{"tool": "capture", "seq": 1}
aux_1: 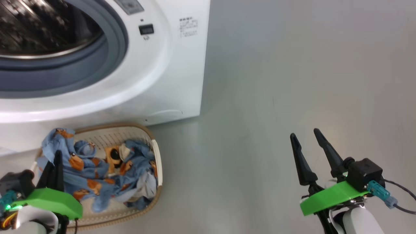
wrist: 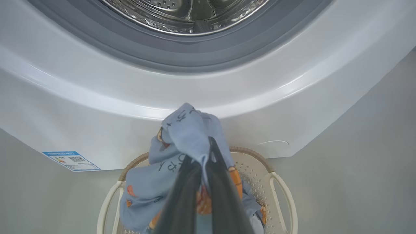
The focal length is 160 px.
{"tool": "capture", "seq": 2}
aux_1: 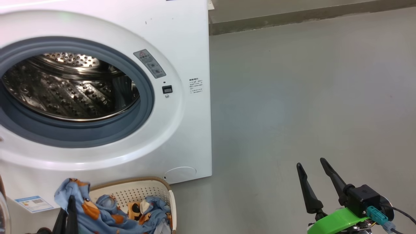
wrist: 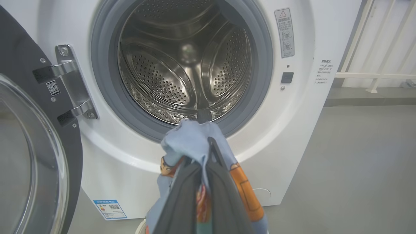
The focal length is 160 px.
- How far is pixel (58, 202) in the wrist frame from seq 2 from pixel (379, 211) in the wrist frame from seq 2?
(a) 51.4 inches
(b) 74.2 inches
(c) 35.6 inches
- (c) 35.6 inches
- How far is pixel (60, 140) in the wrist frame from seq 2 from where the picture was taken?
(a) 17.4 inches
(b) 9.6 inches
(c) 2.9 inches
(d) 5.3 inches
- (b) 9.6 inches
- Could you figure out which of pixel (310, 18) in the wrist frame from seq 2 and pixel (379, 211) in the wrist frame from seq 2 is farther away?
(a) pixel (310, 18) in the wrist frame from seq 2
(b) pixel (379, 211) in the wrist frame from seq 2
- (b) pixel (379, 211) in the wrist frame from seq 2
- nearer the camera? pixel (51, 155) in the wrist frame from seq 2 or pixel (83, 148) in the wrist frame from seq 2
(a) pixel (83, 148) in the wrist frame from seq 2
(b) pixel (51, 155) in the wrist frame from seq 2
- (b) pixel (51, 155) in the wrist frame from seq 2
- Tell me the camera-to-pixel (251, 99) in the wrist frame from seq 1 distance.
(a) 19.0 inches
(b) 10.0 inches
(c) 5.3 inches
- (b) 10.0 inches
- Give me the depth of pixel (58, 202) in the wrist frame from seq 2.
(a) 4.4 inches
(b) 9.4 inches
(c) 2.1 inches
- (b) 9.4 inches
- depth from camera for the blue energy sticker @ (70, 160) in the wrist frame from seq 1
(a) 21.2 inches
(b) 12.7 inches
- (b) 12.7 inches
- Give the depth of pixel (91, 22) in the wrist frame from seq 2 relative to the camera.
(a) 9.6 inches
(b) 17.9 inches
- (a) 9.6 inches
